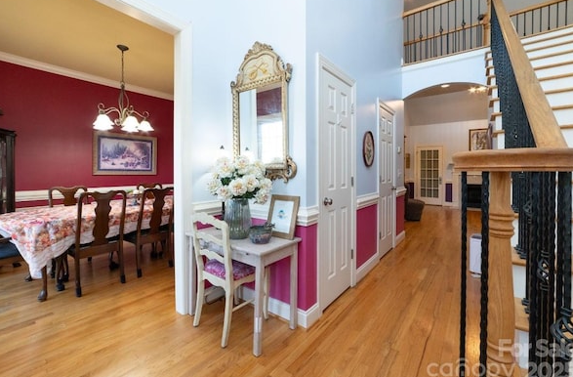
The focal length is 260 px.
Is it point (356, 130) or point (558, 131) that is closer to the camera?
point (558, 131)

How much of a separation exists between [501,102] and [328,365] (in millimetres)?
2283

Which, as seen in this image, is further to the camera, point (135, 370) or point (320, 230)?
point (320, 230)

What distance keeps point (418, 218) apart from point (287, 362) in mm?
5667

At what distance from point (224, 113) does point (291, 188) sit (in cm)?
99

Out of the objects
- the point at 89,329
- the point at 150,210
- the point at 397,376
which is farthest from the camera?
the point at 150,210

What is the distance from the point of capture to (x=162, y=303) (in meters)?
2.43

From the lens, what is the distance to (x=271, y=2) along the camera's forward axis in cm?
221

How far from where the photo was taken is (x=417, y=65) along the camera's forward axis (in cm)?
466

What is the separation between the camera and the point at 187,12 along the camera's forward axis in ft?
7.17

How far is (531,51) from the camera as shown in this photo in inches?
131

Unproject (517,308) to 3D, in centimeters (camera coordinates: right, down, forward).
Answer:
(99, 51, 111)

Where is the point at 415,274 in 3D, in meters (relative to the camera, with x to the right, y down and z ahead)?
(1.52, 1.02, 3.08)

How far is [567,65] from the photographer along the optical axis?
268cm

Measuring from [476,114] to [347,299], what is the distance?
27.1 ft

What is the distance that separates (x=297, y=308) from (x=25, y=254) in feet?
8.00

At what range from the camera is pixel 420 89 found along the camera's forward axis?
182 inches

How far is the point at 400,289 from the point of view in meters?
2.71

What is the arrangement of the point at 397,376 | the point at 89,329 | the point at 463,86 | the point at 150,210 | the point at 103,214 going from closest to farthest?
the point at 397,376, the point at 89,329, the point at 103,214, the point at 150,210, the point at 463,86

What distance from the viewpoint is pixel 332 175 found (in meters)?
2.41

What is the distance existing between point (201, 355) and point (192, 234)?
0.84 m

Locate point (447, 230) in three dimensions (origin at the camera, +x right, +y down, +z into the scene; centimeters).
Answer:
(330, 85, 536)

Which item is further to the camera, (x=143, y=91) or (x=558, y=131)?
(x=143, y=91)
